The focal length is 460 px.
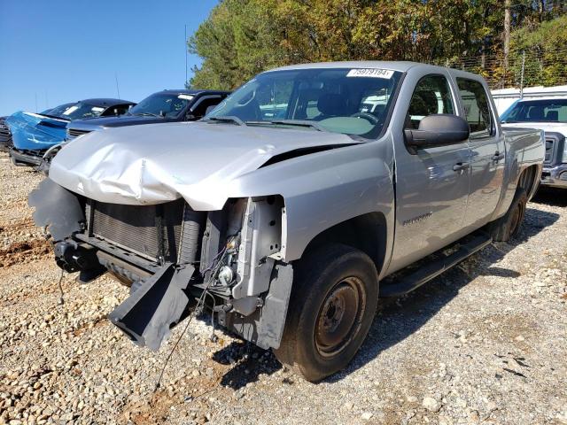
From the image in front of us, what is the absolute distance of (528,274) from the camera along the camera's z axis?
4.91m

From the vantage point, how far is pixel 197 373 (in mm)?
3008

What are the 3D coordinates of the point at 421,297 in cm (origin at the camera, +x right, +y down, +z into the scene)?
(129, 79, 432)

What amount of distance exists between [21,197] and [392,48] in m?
15.7

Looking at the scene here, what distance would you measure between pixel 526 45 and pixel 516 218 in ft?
61.1

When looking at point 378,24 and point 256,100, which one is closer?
point 256,100

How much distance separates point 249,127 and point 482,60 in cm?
2074

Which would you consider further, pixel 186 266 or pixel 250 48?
pixel 250 48

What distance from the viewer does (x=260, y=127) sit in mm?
3391

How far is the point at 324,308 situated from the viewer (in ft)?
9.09

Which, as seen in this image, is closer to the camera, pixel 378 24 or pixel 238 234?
pixel 238 234

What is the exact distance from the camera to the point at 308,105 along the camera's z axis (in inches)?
143

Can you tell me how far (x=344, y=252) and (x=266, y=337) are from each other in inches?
28.4

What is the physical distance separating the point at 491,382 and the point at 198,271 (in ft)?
6.72

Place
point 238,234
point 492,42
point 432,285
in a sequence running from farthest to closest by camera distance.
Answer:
point 492,42 → point 432,285 → point 238,234

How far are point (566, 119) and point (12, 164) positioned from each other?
1375cm

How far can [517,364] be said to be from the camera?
10.6ft

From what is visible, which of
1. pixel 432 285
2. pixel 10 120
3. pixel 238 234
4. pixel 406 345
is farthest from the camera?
pixel 10 120

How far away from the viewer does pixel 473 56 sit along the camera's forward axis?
22.7 metres

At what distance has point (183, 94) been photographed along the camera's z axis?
9.38m

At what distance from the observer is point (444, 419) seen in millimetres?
2664

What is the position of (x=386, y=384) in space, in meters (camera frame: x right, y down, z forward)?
(0.66, 1.11, 2.96)

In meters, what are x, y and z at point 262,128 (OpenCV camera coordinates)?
(-0.15, -0.59, 3.27)
